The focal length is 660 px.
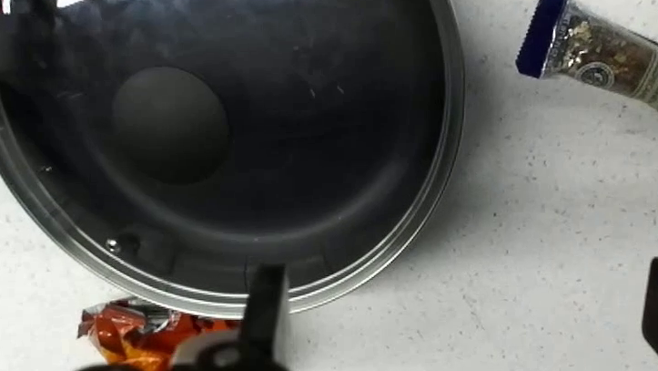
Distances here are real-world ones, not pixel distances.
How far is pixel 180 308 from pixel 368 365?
15.5 cm

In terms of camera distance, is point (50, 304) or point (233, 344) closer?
point (233, 344)

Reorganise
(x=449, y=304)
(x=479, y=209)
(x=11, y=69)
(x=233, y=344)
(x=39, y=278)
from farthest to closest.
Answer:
(x=39, y=278) > (x=449, y=304) > (x=479, y=209) > (x=11, y=69) > (x=233, y=344)

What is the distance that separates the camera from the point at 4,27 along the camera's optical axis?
38.2cm

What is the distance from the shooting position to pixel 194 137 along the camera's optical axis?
31.2cm

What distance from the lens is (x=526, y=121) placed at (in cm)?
40.8

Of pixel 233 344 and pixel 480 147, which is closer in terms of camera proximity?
pixel 233 344

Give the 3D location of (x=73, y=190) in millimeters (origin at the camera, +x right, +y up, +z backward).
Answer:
(-165, -3, -432)

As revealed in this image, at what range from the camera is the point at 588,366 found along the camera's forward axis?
0.464 metres

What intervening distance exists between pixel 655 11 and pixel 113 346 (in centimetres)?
40.6

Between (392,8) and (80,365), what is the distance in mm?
374

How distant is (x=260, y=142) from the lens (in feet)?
1.402

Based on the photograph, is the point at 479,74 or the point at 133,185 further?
the point at 133,185

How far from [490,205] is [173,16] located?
23.0cm

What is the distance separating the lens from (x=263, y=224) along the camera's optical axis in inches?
17.75

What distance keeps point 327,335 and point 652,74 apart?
277mm

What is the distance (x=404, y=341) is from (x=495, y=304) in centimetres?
7.2

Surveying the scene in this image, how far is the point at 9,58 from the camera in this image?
1.284ft

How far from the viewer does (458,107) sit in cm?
34.6

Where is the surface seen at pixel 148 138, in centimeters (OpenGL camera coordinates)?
(-8.5, 2.2, -31.6)

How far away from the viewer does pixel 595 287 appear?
1.448 feet

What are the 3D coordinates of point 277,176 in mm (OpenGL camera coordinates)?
(-34, 6, -438)

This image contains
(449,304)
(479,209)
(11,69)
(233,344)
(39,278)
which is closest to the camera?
(233,344)
